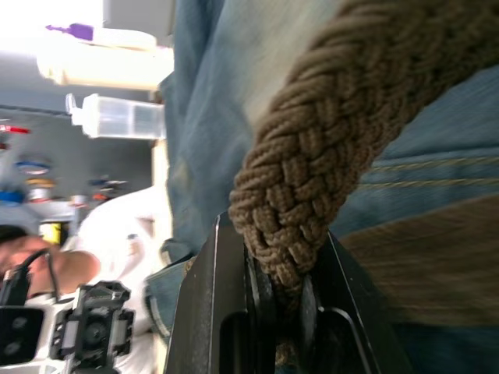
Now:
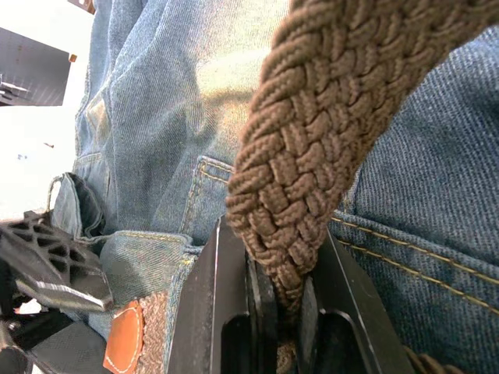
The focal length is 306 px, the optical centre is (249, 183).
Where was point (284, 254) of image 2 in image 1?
moved
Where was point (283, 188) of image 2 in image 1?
moved
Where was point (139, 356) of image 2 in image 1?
hidden
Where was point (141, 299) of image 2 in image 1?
hidden
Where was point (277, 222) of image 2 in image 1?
moved
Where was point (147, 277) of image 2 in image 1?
hidden
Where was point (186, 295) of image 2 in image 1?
on the gripper
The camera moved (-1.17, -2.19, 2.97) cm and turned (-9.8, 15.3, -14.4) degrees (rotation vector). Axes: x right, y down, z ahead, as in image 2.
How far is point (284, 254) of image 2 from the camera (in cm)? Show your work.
Match in image 1: it moved, so can't triangulate
Estimated depth ≈ 6.2 cm
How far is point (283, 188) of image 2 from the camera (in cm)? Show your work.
Match in image 1: it moved, so can't triangulate
Estimated depth ≈ 5.9 cm
